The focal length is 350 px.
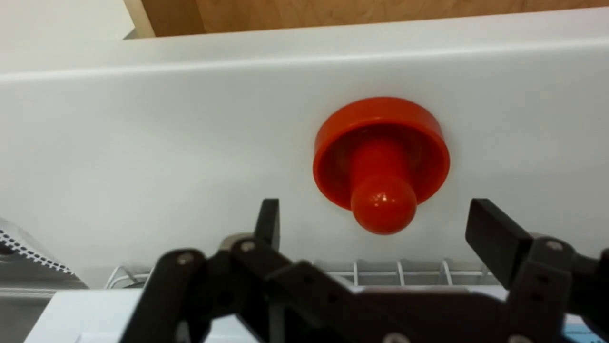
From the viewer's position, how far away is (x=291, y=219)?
0.867ft

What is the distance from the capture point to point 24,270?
63.9cm

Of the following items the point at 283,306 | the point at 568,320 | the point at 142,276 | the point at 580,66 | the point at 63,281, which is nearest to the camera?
the point at 283,306

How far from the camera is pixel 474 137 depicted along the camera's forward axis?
201 millimetres

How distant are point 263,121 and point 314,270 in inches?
4.89

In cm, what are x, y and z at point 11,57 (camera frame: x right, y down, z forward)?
(-17.6, -6.8, 20.8)

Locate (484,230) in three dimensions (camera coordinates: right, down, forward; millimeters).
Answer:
(73, 24, 144)

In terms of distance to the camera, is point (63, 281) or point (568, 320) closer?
point (568, 320)

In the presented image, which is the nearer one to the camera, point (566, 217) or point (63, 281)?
point (566, 217)

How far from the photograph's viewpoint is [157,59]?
0.619 feet

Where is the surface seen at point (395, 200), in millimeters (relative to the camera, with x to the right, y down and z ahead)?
(44, 14, 173)

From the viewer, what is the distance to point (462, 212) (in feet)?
0.81

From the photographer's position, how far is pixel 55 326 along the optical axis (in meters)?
0.27

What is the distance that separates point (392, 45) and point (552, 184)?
0.460ft

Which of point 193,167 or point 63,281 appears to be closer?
point 193,167

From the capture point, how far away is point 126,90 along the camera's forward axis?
7.67 inches

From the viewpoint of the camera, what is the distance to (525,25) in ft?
0.57

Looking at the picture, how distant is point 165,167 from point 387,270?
0.648ft

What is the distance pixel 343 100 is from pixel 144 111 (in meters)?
0.12

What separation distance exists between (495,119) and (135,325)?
0.19m

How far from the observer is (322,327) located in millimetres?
78

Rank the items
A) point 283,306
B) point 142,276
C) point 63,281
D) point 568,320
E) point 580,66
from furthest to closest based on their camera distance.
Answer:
point 63,281 → point 142,276 → point 568,320 → point 580,66 → point 283,306

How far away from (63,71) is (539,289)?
23.4 centimetres
